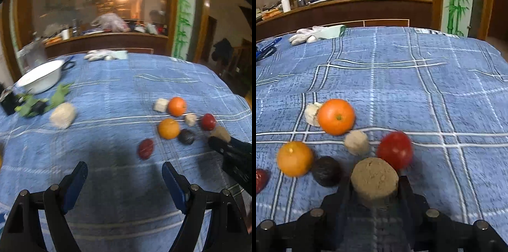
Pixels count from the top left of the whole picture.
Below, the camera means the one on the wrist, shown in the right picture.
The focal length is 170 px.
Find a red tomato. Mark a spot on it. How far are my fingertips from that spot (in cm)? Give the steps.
Where the fingertips would meet: at (374, 185), depth: about 12.9 cm
Red tomato: at (395, 150), depth: about 12.5 cm
Ahead = object depth - fingertip depth = 12.5 - 12.9 = -0.4 cm
Right of the fingertips: about 1.5 cm
Down from the fingertips: about -2.8 cm
Straight-line distance = sqrt(ahead^2 + right^2 + down^2) = sqrt((-0.4)^2 + 1.5^2 + (-2.8)^2) = 3.2 cm
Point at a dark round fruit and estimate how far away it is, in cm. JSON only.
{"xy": [326, 171], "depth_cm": 12.6}
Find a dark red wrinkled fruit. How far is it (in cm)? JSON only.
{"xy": [256, 182], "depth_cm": 12.4}
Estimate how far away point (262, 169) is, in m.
0.135
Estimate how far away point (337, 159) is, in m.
0.150
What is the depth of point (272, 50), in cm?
37.3
